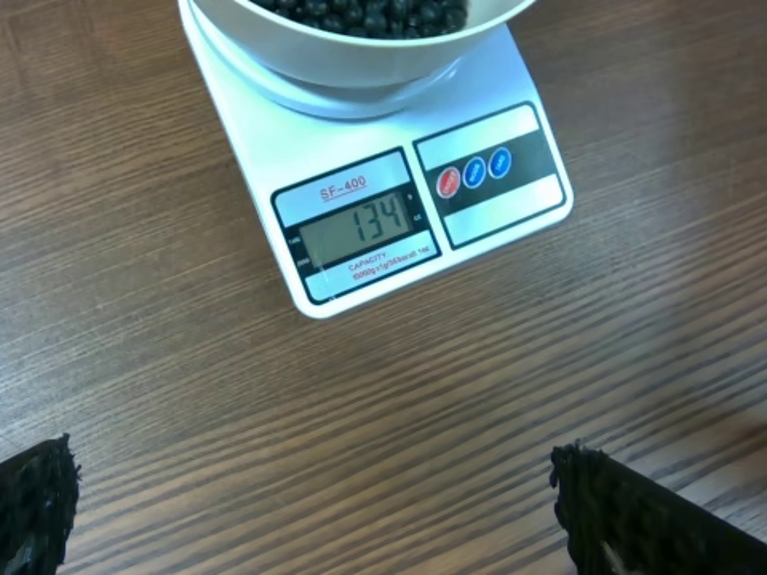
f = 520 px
- Need the left-right offset of the white scale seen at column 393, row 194 wrt the fingertips. Give it in mm. A rough figure will do. Say it as you would aloud.
- right: thirty-one millimetres
- How far forward along the gripper's axis does the white scale sit relative to the gripper's fingertips? Give it in mm. A rough figure will do. Say it as you would aloud.
- one hundred sixty-eight millimetres
- Moving forward 80 millimetres along where it's aimed, does the hand stay short of the white bowl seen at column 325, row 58? True or false?
- true
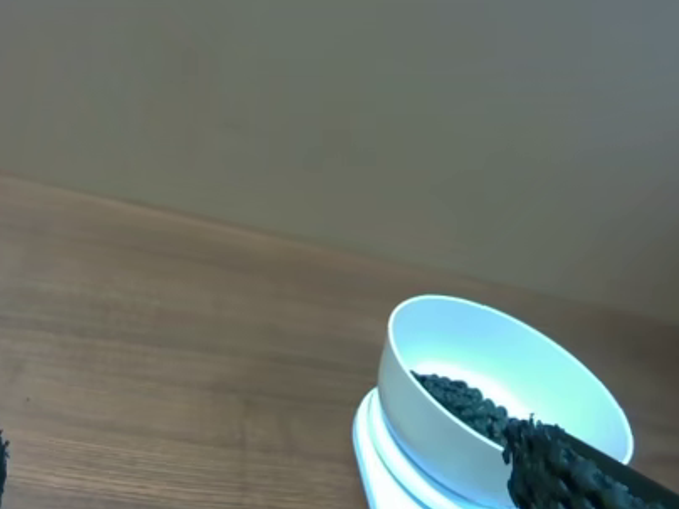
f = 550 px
- Need the left-right offset of the white bowl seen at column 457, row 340 wrt the fingertips. Give it in mm. A rough figure will do. Say it as you would aloud.
- right: one hundred fifty-one millimetres
- How far forward along the gripper's axis does the white bowl sit relative to the gripper's fingertips? Give it in mm. A rough figure will do. Say it as you would aloud.
- two hundred ninety-three millimetres
